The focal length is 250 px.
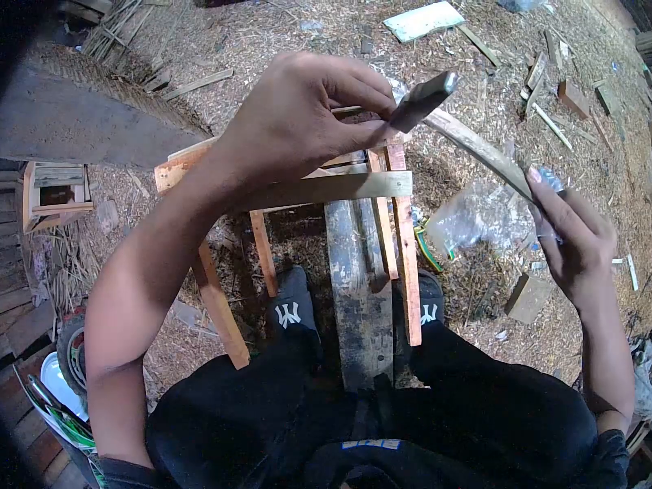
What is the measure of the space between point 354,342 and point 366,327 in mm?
42

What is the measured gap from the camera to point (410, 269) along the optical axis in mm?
234

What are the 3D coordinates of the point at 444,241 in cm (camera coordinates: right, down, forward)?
(24.9, -0.7, 48.8)

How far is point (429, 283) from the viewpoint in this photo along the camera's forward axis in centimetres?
49.4

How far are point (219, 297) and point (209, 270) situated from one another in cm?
3.1

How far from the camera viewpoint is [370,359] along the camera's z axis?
492 millimetres

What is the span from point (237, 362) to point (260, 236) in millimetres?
226

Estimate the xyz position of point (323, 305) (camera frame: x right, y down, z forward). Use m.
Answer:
(-0.007, 0.136, 0.552)

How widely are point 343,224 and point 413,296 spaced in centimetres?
23.5

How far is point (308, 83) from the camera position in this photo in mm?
121

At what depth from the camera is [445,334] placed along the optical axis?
40.2cm

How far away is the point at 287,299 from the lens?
0.517m

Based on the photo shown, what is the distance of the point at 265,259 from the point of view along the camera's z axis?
433 millimetres

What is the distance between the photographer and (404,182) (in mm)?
200

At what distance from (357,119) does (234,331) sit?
25.5 centimetres

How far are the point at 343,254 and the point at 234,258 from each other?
25.9 cm

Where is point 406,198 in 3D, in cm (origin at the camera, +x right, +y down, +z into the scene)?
(7.1, -4.1, 21.2)

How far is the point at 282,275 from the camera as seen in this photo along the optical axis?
0.545 metres
